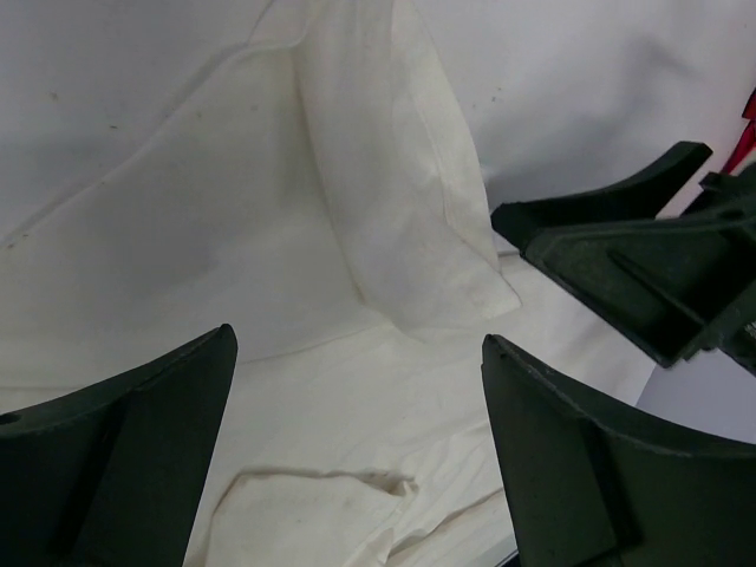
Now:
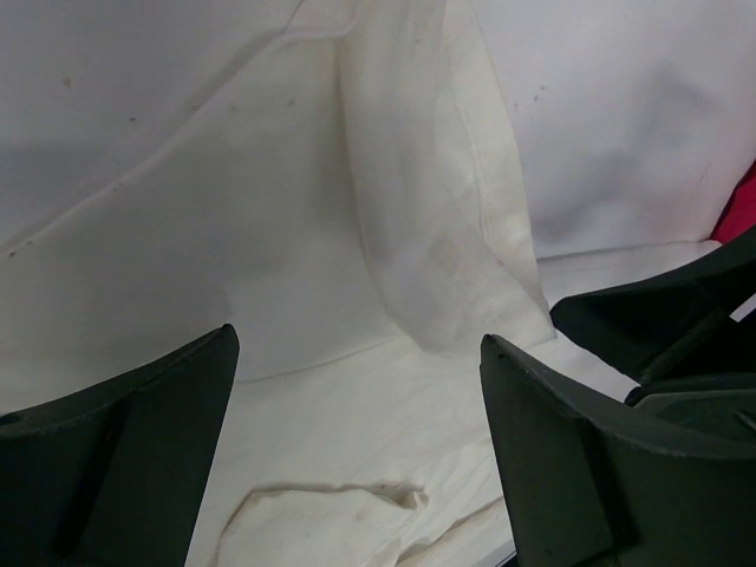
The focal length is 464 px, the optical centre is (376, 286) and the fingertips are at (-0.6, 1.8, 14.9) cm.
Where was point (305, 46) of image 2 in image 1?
[264, 58]
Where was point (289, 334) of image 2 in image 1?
[270, 319]
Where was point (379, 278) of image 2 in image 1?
[354, 264]
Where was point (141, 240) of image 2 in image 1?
[125, 232]
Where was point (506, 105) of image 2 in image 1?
[461, 104]
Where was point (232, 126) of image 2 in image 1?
[200, 131]
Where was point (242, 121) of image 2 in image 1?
[210, 126]
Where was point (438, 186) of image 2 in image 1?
[401, 178]
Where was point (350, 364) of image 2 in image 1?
[333, 349]
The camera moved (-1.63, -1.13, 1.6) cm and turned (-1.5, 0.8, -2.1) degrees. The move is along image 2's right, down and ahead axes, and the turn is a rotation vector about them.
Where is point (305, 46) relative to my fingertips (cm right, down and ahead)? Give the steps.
In image 1: (264, 58)
Lens distortion: small
Without the rotation = (264, 58) rotated by (1.5, -0.8, 2.1) degrees = (264, 38)
Disparity in x = 264 - 305 = -41 px
Pixels from centre = 264 - 376 = -112 px
Depth = (focal length * move right - pixels from centre * move ahead) / disparity = (464 * (-1.63) - (-112) * 1.6) / (-41) = (-756.32 - (-179.2)) / (-41) = -577.12 / (-41) = 14.1 cm
Right of the camera = (x - centre x) * depth / focal length = (305 - 376) * 14.1 / 464 = -2.2 cm
Down from the camera = (y - centre y) * depth / focal length = (46 - 286) * 14.1 / 464 = -7.3 cm
From the fingertips = (right, down, depth) - fingertips = (-2.2, -7.3, 14.1) - (-0.6, 1.8, 14.9) = (-1.6, -9.1, -0.8) cm
Between the fingers? no
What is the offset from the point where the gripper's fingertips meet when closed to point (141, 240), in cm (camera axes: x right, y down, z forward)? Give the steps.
In image 1: (125, 232)
Lens distortion: small
Without the rotation = (125, 232) rotated by (1.5, -0.8, 2.1) degrees = (118, 210)
Disparity in y = 210 - 240 = -30 px
Pixels from centre = 210 - 286 = -76 px
Depth = (focal length * move down - pixels from centre * move ahead) / disparity = (464 * (-1.13) - (-76) * 1.6) / (-30) = (-524.32 - (-121.6)) / (-30) = -402.72 / (-30) = 13.4 cm
Right of the camera = (x - centre x) * depth / focal length = (141 - 376) * 13.4 / 464 = -6.8 cm
Down from the camera = (y - centre y) * depth / focal length = (240 - 286) * 13.4 / 464 = -1.3 cm
From the fingertips = (right, down, depth) - fingertips = (-6.8, -1.3, 13.4) - (-0.6, 1.8, 14.9) = (-6.2, -3.1, -1.5) cm
Between the fingers? no
